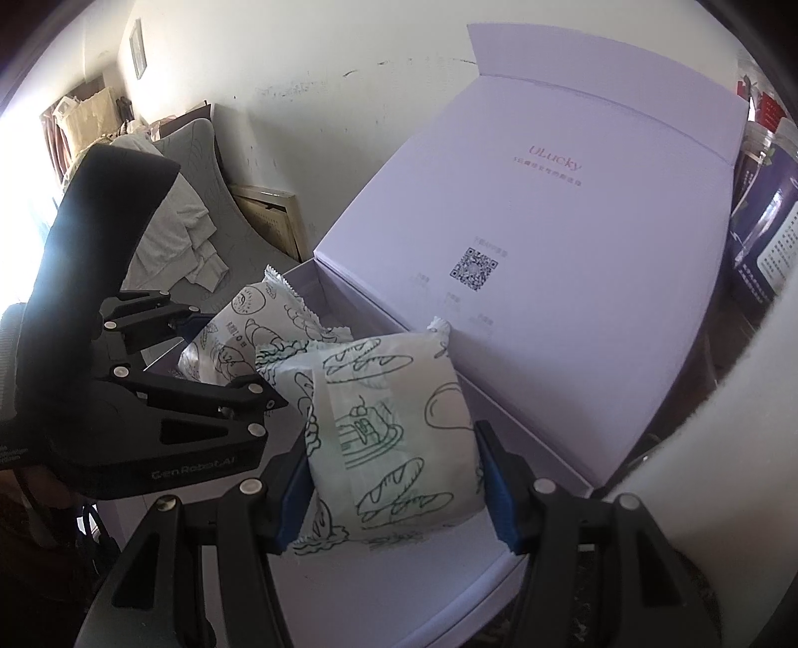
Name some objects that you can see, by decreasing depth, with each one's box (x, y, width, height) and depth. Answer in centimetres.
gray chair: [154, 119, 143, 194]; 70.1 cm
white garment: [112, 134, 116, 158]; 54.9 cm
lavender cardboard box: [313, 24, 434, 465]; 12.8 cm

